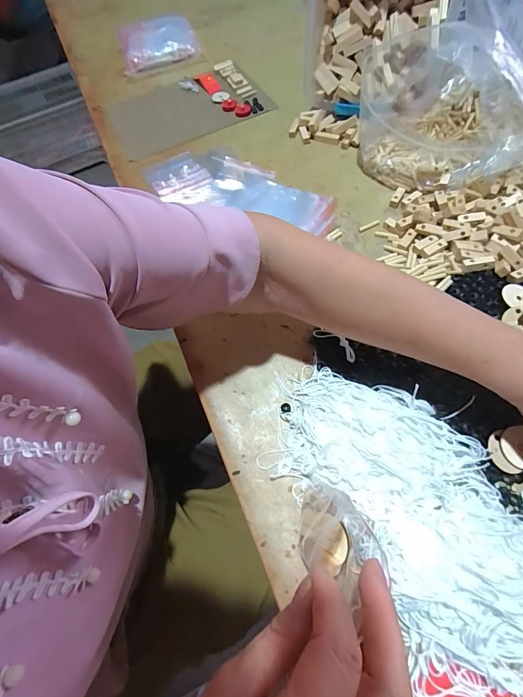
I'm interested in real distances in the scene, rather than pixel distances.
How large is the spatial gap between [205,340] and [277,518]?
0.633 ft

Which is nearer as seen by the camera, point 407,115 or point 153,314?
point 153,314

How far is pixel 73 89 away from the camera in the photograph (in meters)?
1.403

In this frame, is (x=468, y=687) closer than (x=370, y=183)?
Yes

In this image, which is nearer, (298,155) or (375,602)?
(375,602)

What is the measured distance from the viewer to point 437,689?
241mm

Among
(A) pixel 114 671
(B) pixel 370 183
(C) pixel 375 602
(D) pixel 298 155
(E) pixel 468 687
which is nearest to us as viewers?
(C) pixel 375 602

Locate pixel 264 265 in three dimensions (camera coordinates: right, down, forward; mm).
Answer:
(3, -68, 262)

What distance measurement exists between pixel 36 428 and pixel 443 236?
449 millimetres

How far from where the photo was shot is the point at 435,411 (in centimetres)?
29.9

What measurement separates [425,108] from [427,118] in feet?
0.060

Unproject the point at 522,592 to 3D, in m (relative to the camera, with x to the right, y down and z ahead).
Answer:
(0.168, 0.155, 0.220)

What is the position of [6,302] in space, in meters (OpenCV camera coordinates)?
(-0.143, -0.027, 0.185)

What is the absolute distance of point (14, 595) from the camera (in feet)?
0.733

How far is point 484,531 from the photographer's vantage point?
246mm

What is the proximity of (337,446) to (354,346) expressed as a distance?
0.369 feet

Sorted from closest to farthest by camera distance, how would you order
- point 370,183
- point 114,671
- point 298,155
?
1. point 114,671
2. point 370,183
3. point 298,155

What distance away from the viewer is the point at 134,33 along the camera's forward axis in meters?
0.665

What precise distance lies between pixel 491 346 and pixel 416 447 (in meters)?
0.103

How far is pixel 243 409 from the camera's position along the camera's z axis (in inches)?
13.42

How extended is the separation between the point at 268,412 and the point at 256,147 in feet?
1.566

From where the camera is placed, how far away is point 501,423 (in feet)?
0.974

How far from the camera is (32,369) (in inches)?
8.09
